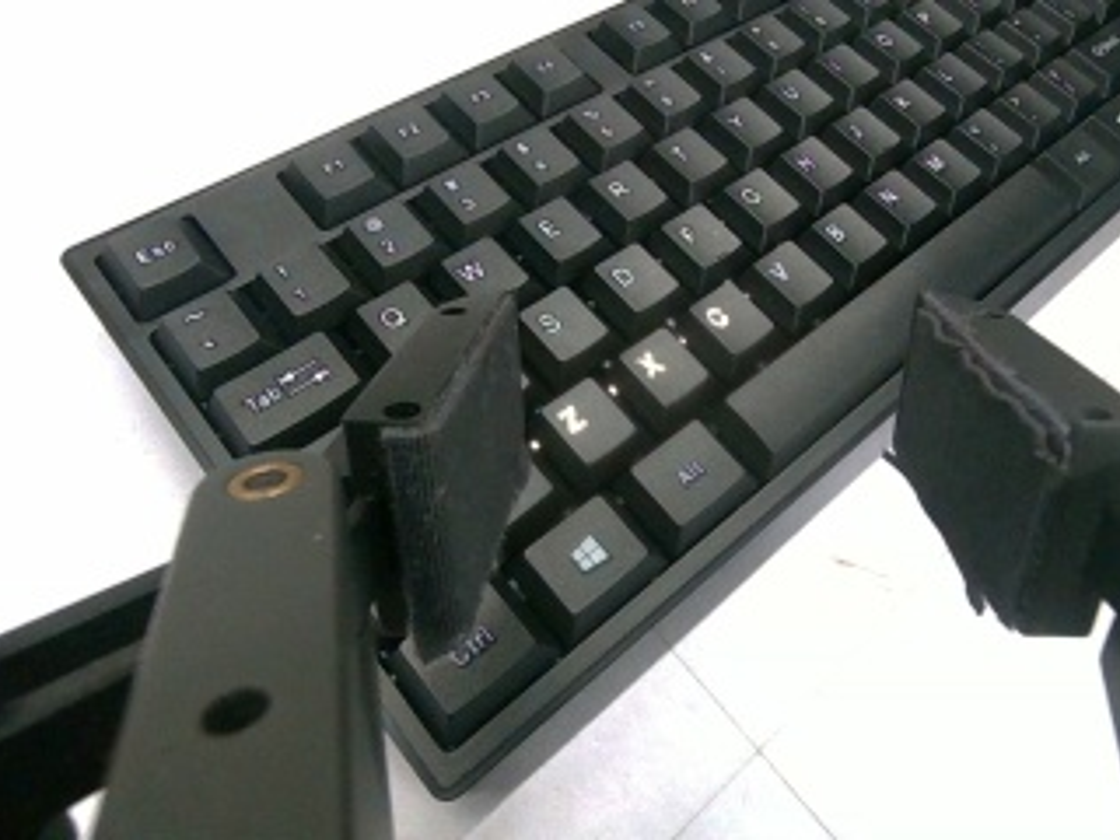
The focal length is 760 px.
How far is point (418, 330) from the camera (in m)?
0.096
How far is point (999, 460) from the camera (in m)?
0.086
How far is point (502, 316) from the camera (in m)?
0.102
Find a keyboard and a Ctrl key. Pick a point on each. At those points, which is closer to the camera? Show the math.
Keyboard: at (715, 169), depth ≈ 17.2 cm
Ctrl key: at (456, 687), depth ≈ 11.7 cm
Comparison: 11.7 < 17.2
Answer: Ctrl key
